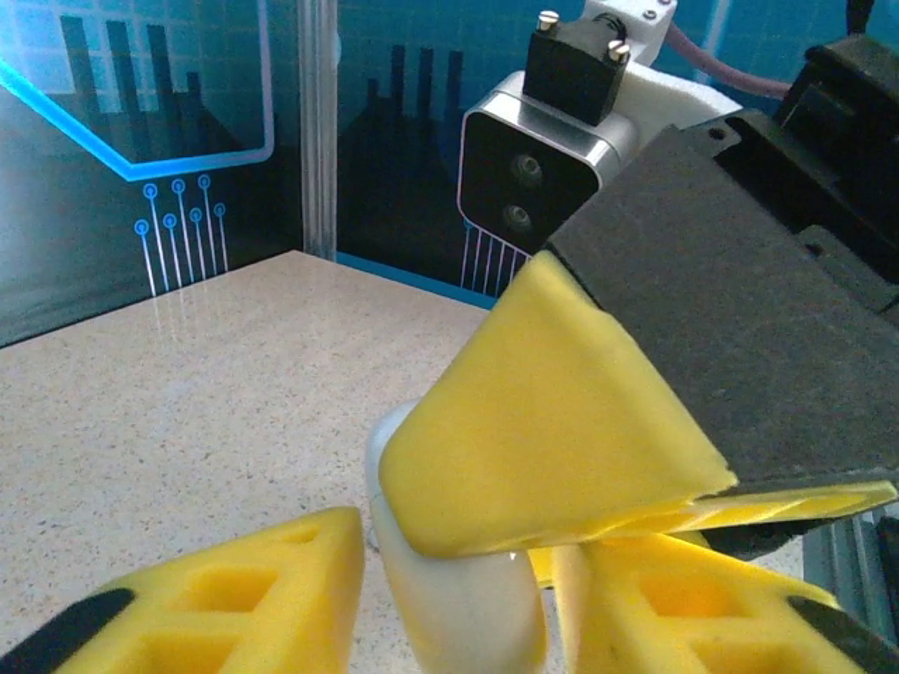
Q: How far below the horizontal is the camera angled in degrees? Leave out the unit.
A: 28
